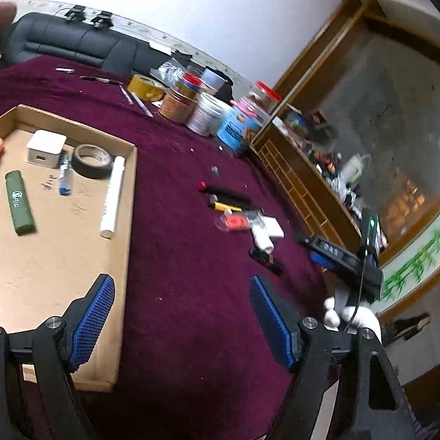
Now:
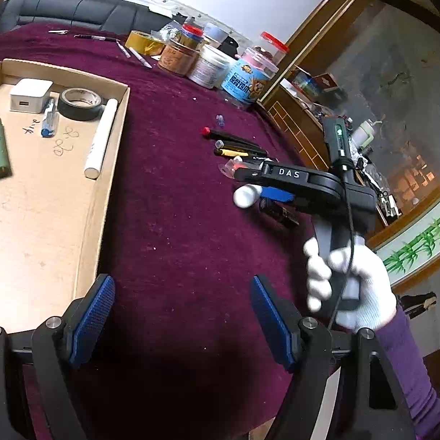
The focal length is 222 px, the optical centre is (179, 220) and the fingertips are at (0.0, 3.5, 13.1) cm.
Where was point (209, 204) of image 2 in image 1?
[206, 260]
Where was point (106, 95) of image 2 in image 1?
[114, 153]
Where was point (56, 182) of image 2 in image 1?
[77, 241]
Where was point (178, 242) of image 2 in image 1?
[180, 294]
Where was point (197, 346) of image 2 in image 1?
[197, 378]
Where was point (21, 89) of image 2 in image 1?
[38, 143]
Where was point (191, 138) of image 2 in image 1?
[189, 194]
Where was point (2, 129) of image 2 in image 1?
[23, 184]
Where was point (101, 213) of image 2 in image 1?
[120, 274]
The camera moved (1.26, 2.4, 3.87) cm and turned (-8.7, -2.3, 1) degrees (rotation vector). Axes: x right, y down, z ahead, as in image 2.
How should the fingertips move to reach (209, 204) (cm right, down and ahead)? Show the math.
Match in image 1: (206, 260)
Lens distortion: too large to triangulate
Depth by eye ≈ 25.0 cm
Right of the camera = (x - centre x) * depth / focal length = (209 - 179) * 25.0 / 222 = 3.4 cm
Down from the camera = (y - centre y) * depth / focal length = (204 - 220) * 25.0 / 222 = -1.8 cm
Offset = (right, down, depth) - fingertips = (3.4, -1.8, 25.0) - (0.0, 3.5, 13.1) = (3.4, -5.3, 11.9) cm
Between the fingers? no
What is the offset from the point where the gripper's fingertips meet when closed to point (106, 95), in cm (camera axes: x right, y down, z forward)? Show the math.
Match in image 1: (114, 153)
Lens distortion: too large to triangulate
Depth by eye ≈ 24.8 cm
Right of the camera ≈ -9.6 cm
Down from the camera ≈ -16.3 cm
Offset = (right, down, depth) - fingertips = (-9.6, -16.3, 24.8) - (0.0, 3.5, 13.1) = (-9.6, -19.8, 11.7) cm
Between the fingers? no
